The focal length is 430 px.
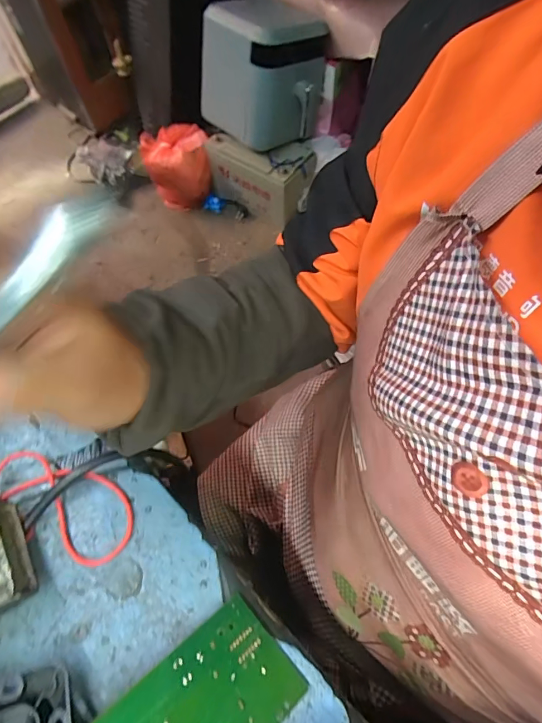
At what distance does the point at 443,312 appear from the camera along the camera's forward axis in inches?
8.26

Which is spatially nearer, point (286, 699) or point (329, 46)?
point (286, 699)

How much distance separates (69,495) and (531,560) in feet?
0.994

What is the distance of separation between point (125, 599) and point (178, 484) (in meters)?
0.420

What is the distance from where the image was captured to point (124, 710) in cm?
23.8

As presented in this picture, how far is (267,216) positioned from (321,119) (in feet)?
1.223

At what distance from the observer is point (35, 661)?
27.8 cm

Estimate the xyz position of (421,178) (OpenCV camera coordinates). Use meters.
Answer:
(0.074, -0.091, 0.212)

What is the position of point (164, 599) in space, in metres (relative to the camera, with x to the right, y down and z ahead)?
(-0.072, 0.162, 0.293)

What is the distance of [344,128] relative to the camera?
1514 millimetres

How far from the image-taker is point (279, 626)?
11.39 inches

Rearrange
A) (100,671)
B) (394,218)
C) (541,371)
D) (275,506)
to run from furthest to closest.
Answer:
1. (275,506)
2. (100,671)
3. (394,218)
4. (541,371)

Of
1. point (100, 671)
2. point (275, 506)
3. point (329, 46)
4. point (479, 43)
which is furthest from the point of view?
point (329, 46)

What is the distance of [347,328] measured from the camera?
0.360 meters

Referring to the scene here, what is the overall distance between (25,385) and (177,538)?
0.171 meters

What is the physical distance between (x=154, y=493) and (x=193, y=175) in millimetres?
1434

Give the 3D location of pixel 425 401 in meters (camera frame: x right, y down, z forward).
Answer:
(0.074, 0.019, 0.204)

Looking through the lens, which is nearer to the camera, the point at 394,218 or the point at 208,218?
the point at 394,218

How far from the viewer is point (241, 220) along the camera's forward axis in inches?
62.14

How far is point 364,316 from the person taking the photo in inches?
11.39

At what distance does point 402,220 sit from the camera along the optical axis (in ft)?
0.753

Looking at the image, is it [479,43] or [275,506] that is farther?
[275,506]

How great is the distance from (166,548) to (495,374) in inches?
9.79
